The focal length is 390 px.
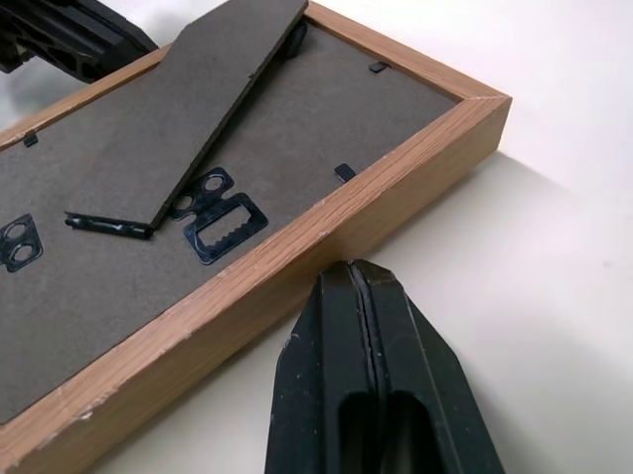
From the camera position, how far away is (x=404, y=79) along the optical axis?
0.407 ft

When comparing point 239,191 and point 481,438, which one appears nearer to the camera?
point 481,438

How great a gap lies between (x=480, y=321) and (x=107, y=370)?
0.284ft

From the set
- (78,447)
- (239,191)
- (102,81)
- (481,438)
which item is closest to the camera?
(481,438)

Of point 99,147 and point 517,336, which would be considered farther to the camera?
point 99,147

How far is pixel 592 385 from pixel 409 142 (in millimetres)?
70

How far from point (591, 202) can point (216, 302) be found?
10.7 centimetres

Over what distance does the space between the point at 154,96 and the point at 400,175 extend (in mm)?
93

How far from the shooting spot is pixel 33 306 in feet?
0.321

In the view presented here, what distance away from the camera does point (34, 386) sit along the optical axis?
0.082m

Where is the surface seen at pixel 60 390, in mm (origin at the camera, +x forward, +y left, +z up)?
(79, 53, -32)

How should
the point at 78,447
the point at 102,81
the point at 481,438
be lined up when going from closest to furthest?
the point at 481,438 → the point at 78,447 → the point at 102,81

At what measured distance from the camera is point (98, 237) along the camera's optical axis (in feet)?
0.355

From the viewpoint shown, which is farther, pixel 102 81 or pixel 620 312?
pixel 102 81

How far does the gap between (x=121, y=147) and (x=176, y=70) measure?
0.122 feet

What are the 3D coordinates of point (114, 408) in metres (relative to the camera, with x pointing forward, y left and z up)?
(0.079, 0.041, -0.035)

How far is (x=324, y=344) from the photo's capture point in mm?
63

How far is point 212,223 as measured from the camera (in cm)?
10.3

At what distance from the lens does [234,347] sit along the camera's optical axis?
92 millimetres

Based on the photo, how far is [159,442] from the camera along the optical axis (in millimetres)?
96

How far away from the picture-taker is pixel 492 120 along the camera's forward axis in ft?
0.349

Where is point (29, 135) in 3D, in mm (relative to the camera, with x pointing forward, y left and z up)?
(149, 111, 39)

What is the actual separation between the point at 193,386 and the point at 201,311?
31 mm
